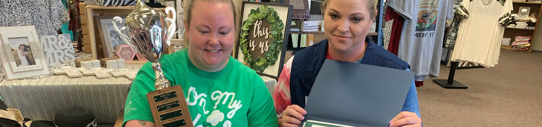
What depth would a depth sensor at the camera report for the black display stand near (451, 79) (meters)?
3.47 metres

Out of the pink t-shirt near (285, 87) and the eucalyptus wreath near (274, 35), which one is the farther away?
the eucalyptus wreath

